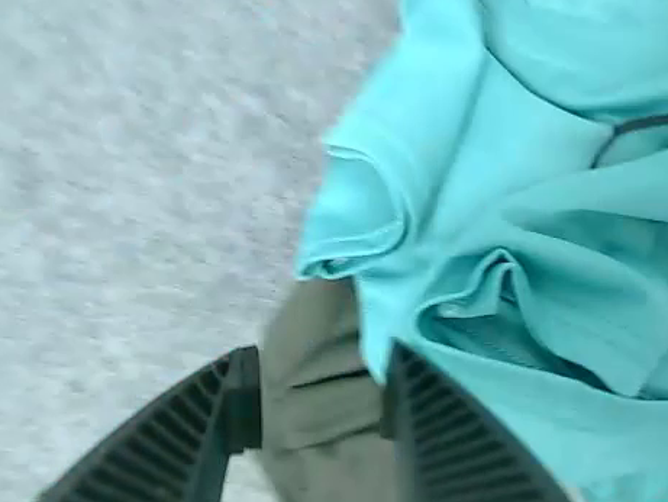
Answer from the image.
The distance between the camera and the olive-grey shirt near 328,446 comes out to 236 mm.
From the lens, the spot at 87,47 is about 307 mm away.
The distance between the camera and the spot at 620,35 comes out to 265 mm.
